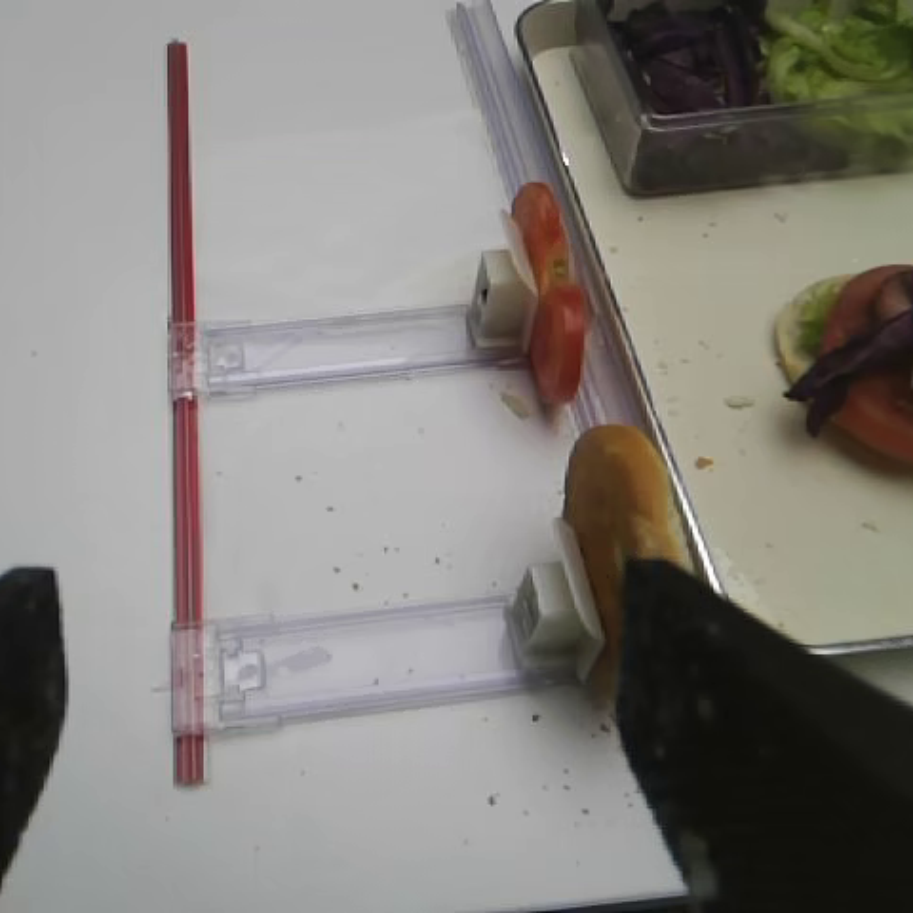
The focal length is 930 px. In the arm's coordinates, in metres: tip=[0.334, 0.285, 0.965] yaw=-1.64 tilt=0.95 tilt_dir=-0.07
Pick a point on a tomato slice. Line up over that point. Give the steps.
Tomato slice: pixel (558, 328)
Spot straight below the gripper: (328, 863)
Offset right in the picture ~ 0.086 m
Offset up in the picture ~ 0.174 m
Picture right, in the arm's axes = (cos(yaw), sin(yaw)) = (cos(-1.64), sin(-1.64)) = (-0.069, -0.998)
Picture up, in the arm's axes = (-sin(yaw), cos(yaw)) = (0.998, -0.069)
Move = offset right * picture right + offset up * picture up = 0.086 * (-0.069, -0.998) + 0.174 * (0.998, -0.069) = (0.168, -0.098) m
New position = tip + move = (0.334, 0.285) + (0.168, -0.098) = (0.502, 0.187) m
Distance to move = sqrt(0.168**2 + (-0.098)**2) = 0.194 m
Lined up before moving (within 0.02 m)? 0.194 >= 0.02, so no
